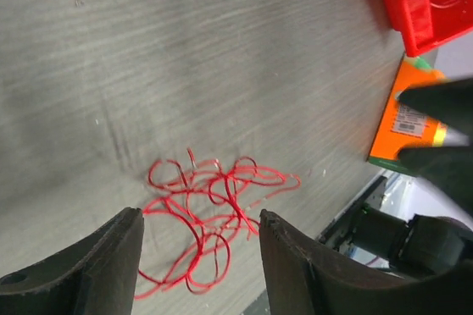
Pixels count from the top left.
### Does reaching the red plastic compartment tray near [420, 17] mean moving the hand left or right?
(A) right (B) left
(A)

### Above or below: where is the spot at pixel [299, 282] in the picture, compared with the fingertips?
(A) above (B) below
(B)

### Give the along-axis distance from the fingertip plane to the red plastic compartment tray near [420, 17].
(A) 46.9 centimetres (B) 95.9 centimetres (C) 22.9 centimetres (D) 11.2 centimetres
(C)

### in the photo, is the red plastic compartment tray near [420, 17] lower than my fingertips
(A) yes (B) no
(B)

